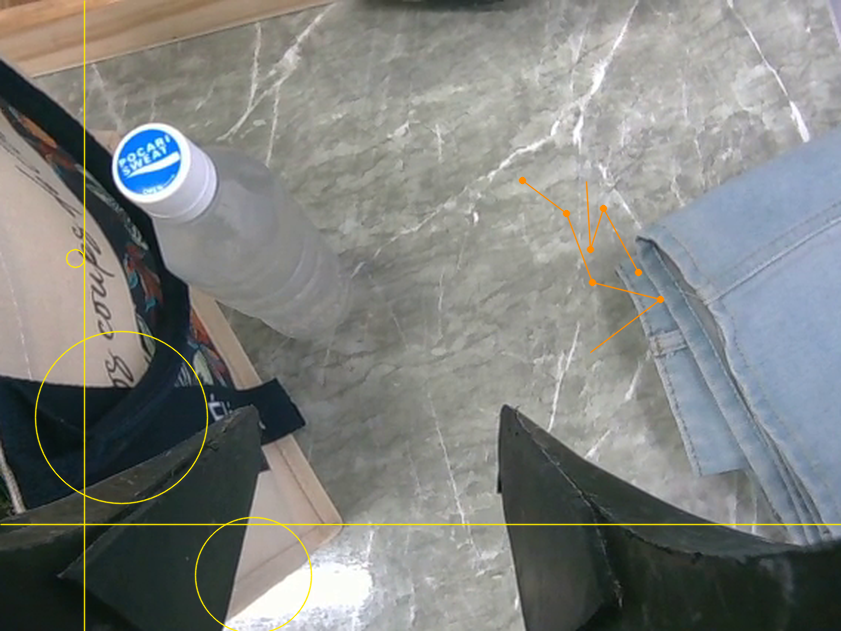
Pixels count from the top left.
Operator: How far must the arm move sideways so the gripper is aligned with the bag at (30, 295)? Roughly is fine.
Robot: left 11 cm
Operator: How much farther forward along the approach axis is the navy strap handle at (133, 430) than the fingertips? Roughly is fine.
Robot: 2 cm
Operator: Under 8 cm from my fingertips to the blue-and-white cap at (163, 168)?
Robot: no
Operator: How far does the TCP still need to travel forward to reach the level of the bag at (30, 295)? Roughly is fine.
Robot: 5 cm
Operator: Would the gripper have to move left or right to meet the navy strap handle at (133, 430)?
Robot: left
